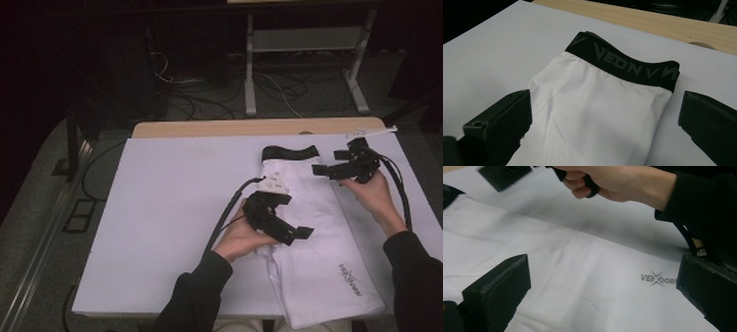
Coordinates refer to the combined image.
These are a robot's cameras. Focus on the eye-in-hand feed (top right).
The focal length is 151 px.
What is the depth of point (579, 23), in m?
0.334
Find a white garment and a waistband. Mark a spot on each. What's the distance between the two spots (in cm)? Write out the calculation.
White garment: pixel (596, 121), depth ≈ 18.0 cm
Waistband: pixel (627, 65), depth ≈ 19.2 cm
Offset in the image plane ≈ 7.9 cm
Depth offset = 19.2 - 18.0 = 1.2 cm
Straight-line distance = √(offset in the image plane² + depth offset²) = √(7.9² + 1.2²) = 8.0 cm
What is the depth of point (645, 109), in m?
0.167
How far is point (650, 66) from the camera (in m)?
0.185
